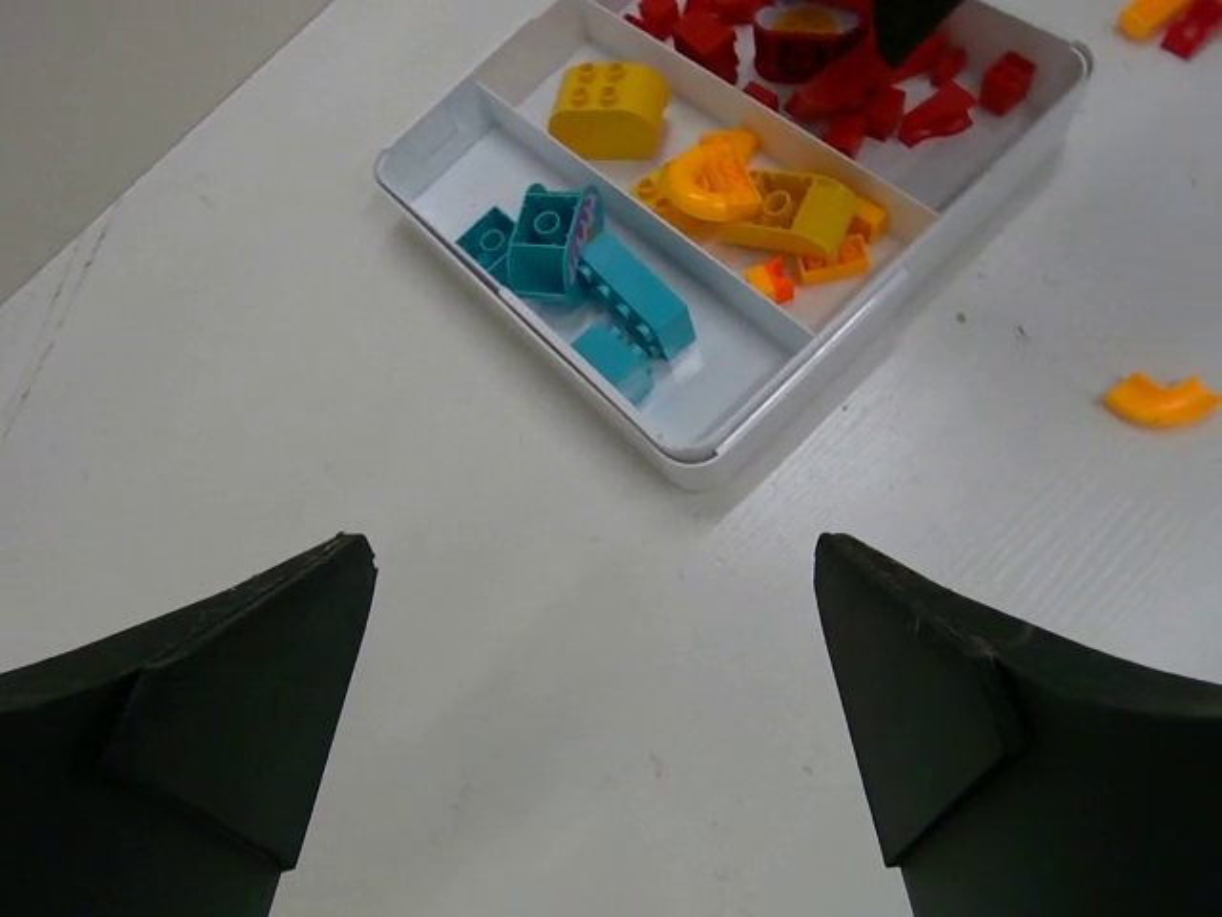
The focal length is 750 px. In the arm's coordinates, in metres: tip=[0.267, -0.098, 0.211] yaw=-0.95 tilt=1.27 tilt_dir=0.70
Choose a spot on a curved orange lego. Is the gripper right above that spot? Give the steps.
Curved orange lego: pixel (1148, 402)
Spot straight below the gripper: (718, 664)
Offset right in the image ≈ 0.191 m
Offset up in the image ≈ 0.099 m
Image right, in the arm's axes = (cos(yaw), sin(yaw)) = (cos(-0.95), sin(-0.95)) = (0.582, -0.813)
Image up, in the arm's axes = (-sin(yaw), cos(yaw)) = (0.813, 0.582)
Move = offset right × image right + offset up × image up = 0.191 × (0.582, -0.813) + 0.099 × (0.813, 0.582) = (0.192, -0.098) m
Goal = tip + move = (0.267, -0.098) + (0.192, -0.098) = (0.459, -0.196) m
Length of the move = √(0.192² + (-0.098)²) = 0.216 m
Lined up (within 0.02 m)? 0.216 ≥ 0.02, so no
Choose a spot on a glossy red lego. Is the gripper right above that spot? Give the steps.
Glossy red lego: pixel (1007, 81)
Spot straight below the gripper: (718, 664)
Offset right in the image ≈ 0.162 m
Offset up in the image ≈ 0.266 m
Image right, in the arm's axes = (cos(yaw), sin(yaw)) = (cos(-0.95), sin(-0.95)) = (0.582, -0.813)
Image up, in the arm's axes = (-sin(yaw), cos(yaw)) = (0.813, 0.582)
Move = offset right × image right + offset up × image up = 0.162 × (0.582, -0.813) + 0.266 × (0.813, 0.582) = (0.311, 0.023) m
Goal = tip + move = (0.267, -0.098) + (0.311, 0.023) = (0.578, -0.075) m
Length of the move = √(0.311² + 0.023²) = 0.312 m
Lined up (within 0.02 m)? 0.312 ≥ 0.02, so no
